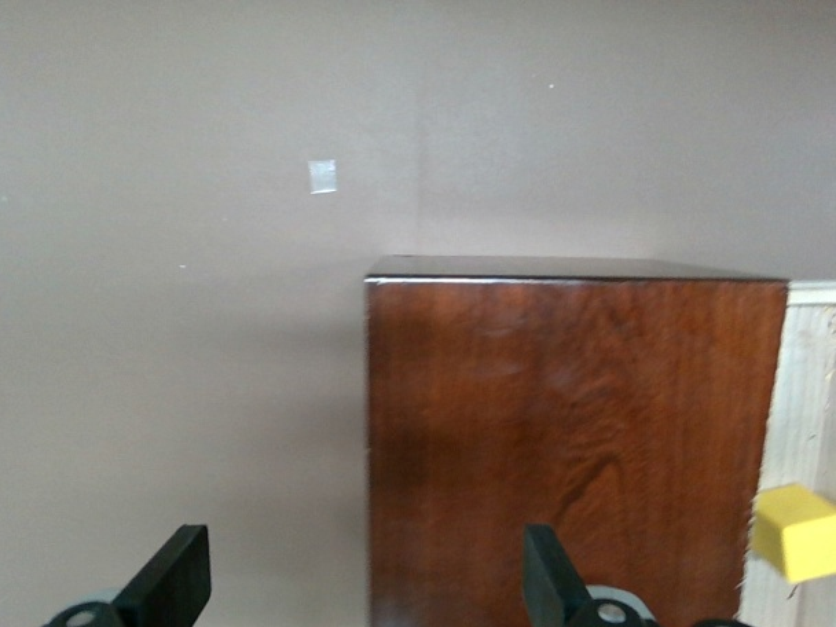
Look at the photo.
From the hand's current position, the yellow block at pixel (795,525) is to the right.
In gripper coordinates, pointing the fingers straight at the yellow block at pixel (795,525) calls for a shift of 306 millimetres right and 100 millimetres down.
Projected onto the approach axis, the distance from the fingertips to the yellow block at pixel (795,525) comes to 225 millimetres.
